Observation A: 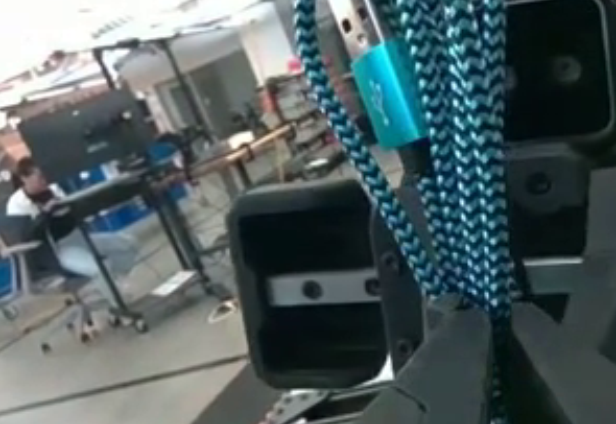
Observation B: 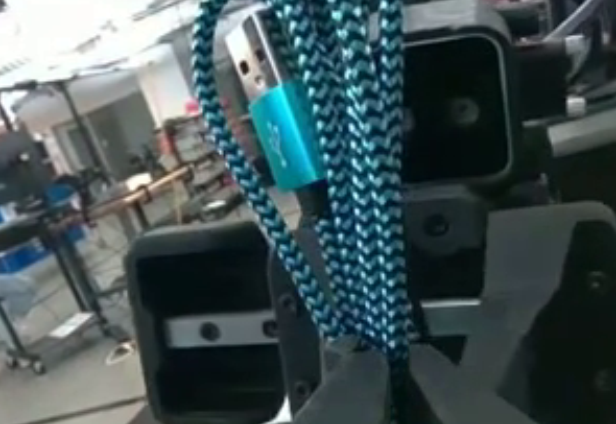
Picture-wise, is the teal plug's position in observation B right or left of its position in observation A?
left

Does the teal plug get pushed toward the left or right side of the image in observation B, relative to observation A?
left

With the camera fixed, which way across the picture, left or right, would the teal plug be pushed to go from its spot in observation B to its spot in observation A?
right

